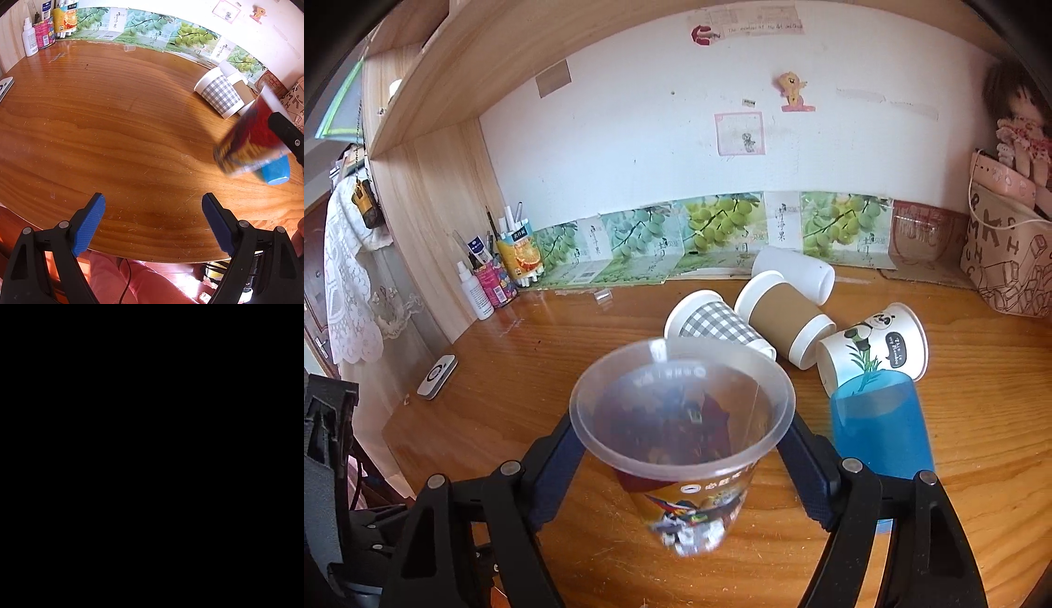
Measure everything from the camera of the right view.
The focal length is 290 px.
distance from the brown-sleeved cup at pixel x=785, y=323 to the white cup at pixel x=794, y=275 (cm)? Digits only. 9.1
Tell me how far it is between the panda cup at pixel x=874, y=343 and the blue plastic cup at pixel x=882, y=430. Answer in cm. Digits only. 7.3
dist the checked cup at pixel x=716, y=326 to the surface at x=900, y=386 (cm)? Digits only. 15.4
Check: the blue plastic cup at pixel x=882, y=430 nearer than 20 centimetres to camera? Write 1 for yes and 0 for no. 1
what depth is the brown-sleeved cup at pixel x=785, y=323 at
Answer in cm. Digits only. 24.0
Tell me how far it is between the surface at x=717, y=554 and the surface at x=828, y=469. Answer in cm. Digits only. 13.4
